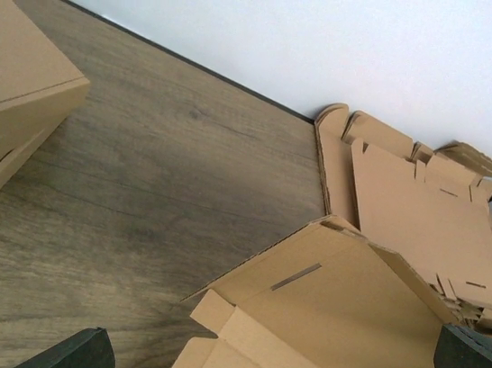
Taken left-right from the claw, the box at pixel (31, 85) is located 17.1 centimetres left.
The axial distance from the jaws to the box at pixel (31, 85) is 19.1 centimetres.
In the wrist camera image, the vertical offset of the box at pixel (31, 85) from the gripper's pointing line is 5.3 centimetres up.
